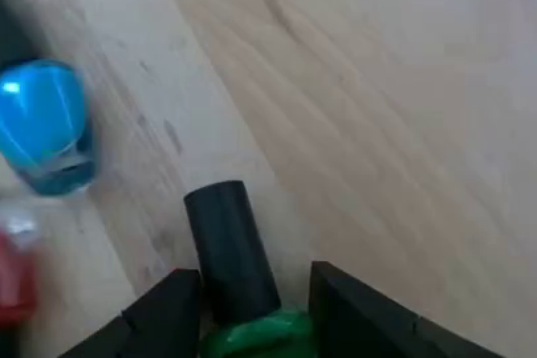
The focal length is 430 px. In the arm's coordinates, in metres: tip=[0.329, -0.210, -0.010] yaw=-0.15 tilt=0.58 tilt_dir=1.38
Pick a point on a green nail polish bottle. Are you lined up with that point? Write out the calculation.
Green nail polish bottle: pixel (249, 356)
Where the gripper would land: (254, 276)
Gap right in the image ≈ -0.002 m
Gap up in the image ≈ -0.018 m
Image right, in the arm's axes = (cos(yaw), sin(yaw)) = (cos(-0.15), sin(-0.15)) = (0.989, -0.149)
Image up, in the arm's axes = (-sin(yaw), cos(yaw)) = (0.149, 0.989)
Move = gap right × image right + gap up × image up = -0.002 × (0.989, -0.149) + (-0.018) × (0.149, 0.989) = (-0.005, -0.018) m
New position = tip + move = (0.329, -0.210) + (-0.005, -0.018) = (0.324, -0.228) m
Distance to move = √((-0.005)² + (-0.018)²) = 0.019 m
Lined up (within 0.02 m)? 0.019 < 0.02, so yes
